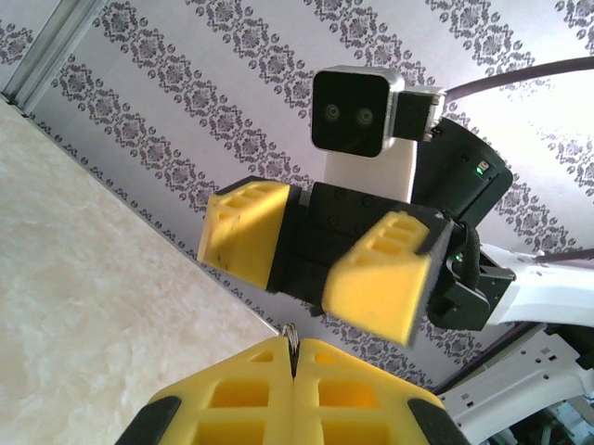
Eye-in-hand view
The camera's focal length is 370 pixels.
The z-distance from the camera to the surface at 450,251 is 11 in.
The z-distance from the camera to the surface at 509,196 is 26 in.
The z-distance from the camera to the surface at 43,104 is 26 in.
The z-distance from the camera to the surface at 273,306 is 30 in.
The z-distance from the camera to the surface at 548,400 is 16 in.
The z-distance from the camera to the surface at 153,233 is 24 in.
